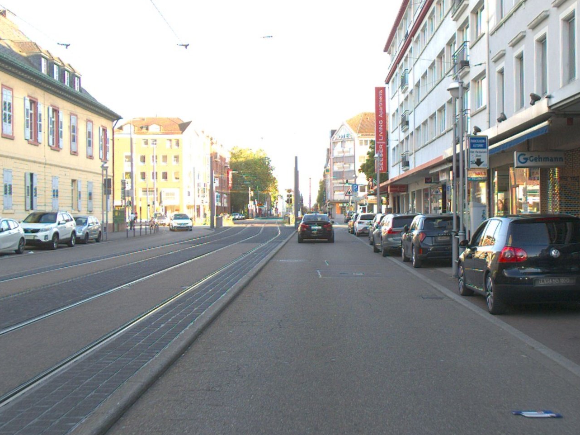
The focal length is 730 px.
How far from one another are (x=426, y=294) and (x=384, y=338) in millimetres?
5388

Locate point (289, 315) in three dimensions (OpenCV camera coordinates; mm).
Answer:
(-9, 1425, 11197)

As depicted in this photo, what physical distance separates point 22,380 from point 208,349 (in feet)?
7.42

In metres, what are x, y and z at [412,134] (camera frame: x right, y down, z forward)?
(8.86, -5.67, 52.11)

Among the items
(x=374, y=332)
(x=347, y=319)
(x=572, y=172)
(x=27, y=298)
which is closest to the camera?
(x=374, y=332)

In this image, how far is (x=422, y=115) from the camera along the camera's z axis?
150 feet

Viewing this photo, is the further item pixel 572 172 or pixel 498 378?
pixel 572 172

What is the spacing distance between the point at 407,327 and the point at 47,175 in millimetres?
39062

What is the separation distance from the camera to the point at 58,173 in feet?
155

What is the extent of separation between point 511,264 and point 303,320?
3160mm

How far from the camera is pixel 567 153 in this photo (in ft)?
64.8

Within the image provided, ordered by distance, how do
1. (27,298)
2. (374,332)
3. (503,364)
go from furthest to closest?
(27,298) → (374,332) → (503,364)

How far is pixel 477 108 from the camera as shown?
3105cm

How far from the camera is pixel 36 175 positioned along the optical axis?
43413 millimetres

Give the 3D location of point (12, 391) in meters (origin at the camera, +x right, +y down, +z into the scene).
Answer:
(-2.30, 1.38, 6.26)

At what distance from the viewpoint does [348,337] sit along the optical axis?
30.0 feet

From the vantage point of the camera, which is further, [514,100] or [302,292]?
[514,100]

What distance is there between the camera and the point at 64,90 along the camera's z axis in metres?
46.8

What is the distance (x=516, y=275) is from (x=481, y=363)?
129 inches

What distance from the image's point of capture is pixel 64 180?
48246 mm

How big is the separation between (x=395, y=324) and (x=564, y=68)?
40.2 feet

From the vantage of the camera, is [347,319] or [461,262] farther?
[461,262]

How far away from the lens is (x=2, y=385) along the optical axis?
6.50 m
